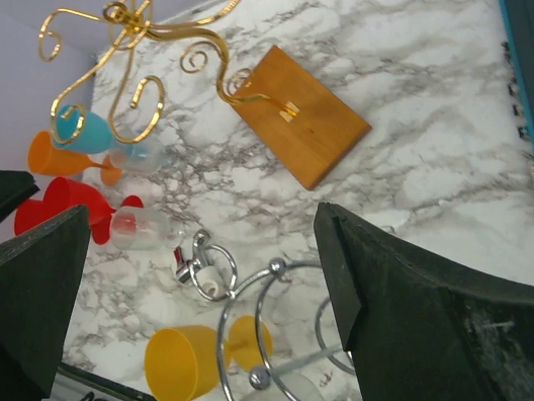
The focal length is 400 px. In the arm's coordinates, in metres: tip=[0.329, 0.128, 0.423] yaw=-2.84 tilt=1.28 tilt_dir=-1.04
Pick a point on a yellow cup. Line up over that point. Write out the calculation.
Yellow cup: pixel (181, 370)
Where the gripper would land: (429, 267)
Error right in the image ≈ -0.254 m
Error up in the image ≈ -0.107 m
Image right, in the arm's axes = (cos(yaw), sin(yaw)) = (cos(-2.84), sin(-2.84)) = (-0.955, -0.297)
Image up, in the arm's axes = (-sin(yaw), cos(yaw)) = (0.297, -0.955)
Move = error right * image right + error up * image up = -0.254 * (-0.955, -0.297) + (-0.107) * (0.297, -0.955) = (0.211, 0.178) m
New position = tip + move = (0.329, 0.128) + (0.211, 0.178) = (0.540, 0.306) m
Length of the move = sqrt(0.211^2 + 0.178^2) = 0.276 m
Lined up before the move (within 0.02 m)? 0.276 >= 0.02, so no
